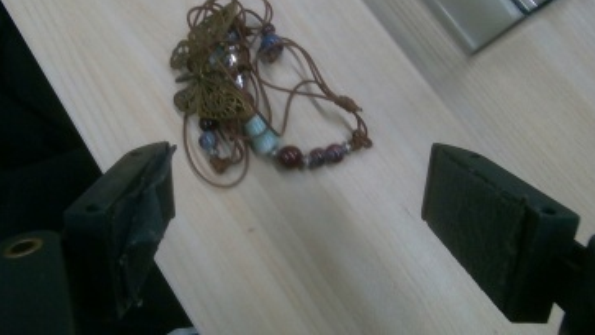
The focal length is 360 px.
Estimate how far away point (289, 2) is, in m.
0.164
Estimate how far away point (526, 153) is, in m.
0.151
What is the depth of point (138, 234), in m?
0.074
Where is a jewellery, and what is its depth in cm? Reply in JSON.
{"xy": [223, 96], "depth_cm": 13.9}
